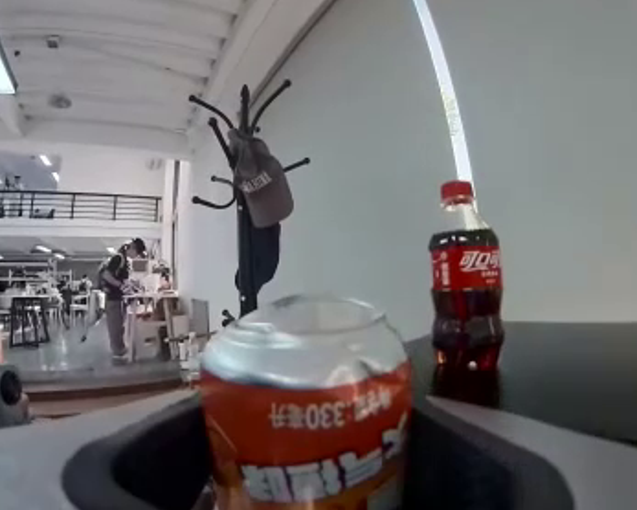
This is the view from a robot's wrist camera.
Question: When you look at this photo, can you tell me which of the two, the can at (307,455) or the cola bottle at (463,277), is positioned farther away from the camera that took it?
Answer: cola bottle

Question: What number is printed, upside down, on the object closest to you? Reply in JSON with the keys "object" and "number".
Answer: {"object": "can", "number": "330"}

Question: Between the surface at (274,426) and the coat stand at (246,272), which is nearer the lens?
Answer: surface at (274,426)

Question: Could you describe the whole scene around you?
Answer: I'm in a large, bright indoor space with white ceilings, and an orange can is close in front of me between dark gripper parts. A cola bottle with a red cap stands on a black surface to the right, near a plain pale wall, and a black coat stand with a cap hanging on it is behind the can. Further back on the left, a person in a dark cap stands at a table, with more furniture and a railed upper level beyond.

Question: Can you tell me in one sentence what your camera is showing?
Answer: My camera shows an upside-down orange drink can right in front of me, with a bottle of cola on a dark surface to the right and a coat stand and a large workspace behind.

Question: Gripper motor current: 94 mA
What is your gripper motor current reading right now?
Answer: My gripper motor current reads 94 mA.

